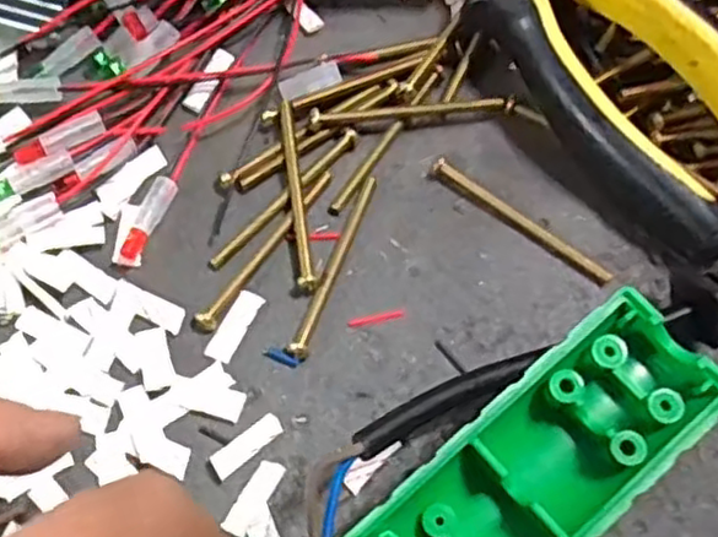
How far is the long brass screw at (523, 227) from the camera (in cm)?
22.1
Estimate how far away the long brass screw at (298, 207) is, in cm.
22.5
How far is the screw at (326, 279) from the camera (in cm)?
21.8
